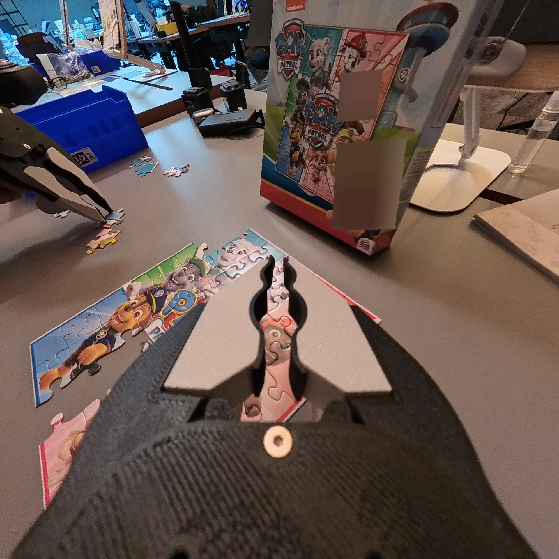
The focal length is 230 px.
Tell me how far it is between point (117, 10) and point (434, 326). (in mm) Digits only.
1358
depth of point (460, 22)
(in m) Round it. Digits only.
0.14
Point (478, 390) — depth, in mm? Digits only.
159
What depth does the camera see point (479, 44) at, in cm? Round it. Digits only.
15
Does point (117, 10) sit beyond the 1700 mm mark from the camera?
no
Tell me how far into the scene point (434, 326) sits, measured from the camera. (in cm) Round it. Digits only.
19
